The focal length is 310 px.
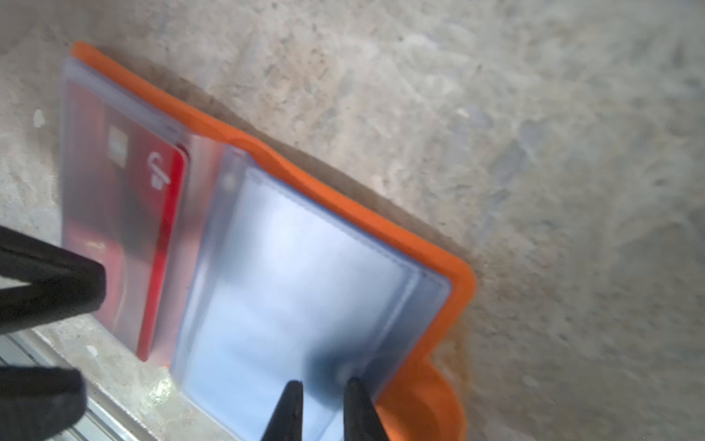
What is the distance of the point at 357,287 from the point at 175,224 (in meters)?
0.06

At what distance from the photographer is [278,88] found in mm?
85

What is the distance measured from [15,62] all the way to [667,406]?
0.23 meters

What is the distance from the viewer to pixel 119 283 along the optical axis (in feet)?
0.35

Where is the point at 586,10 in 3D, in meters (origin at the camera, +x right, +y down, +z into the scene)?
(0.044, -0.037, 0.064)

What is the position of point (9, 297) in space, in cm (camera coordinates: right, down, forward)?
(-9.4, 2.0, 7.6)

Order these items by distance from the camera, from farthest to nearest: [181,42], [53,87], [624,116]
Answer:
[53,87] > [181,42] > [624,116]

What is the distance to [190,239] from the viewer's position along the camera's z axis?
96 millimetres

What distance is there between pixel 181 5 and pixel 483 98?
0.09m

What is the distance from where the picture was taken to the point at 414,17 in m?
0.07

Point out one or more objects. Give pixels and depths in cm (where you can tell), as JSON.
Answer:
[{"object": "bluish clear sleeve", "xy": [298, 295]}, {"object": "red card", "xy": [119, 208], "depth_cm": 9.8}]

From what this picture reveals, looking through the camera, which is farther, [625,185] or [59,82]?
[59,82]

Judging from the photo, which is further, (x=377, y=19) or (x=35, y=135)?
(x=35, y=135)

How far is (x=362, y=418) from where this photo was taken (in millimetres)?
76

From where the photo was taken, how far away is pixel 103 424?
0.542ft

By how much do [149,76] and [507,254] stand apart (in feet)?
0.39

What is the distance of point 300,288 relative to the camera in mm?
91

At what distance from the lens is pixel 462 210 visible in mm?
80
